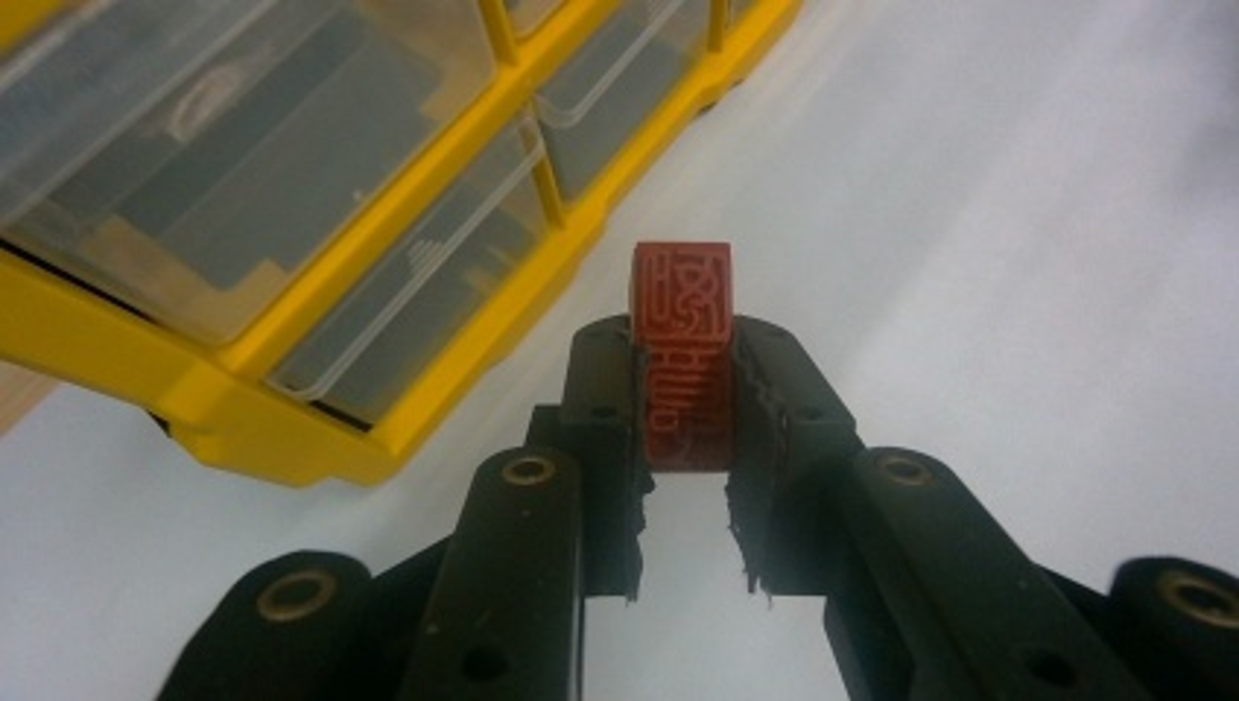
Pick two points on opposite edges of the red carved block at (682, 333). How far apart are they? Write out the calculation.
Physical size ≈ 3.8 cm
Edges: (682, 243), (682, 468)
Size in the image = 468 − 243 = 225 px
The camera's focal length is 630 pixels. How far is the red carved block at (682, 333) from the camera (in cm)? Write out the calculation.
Distance from the camera = focal length × physical size ÷ size in the image = 630 × 3.8 ÷ 225 = 10.6 cm
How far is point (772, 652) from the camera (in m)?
0.240
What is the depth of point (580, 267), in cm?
30.1
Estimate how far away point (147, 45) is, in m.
0.109
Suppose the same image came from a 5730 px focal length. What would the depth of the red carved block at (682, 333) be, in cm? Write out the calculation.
Distance from the camera = focal length × physical size ÷ size in the image = 5730 × 3.8 ÷ 225 = 96.8 cm
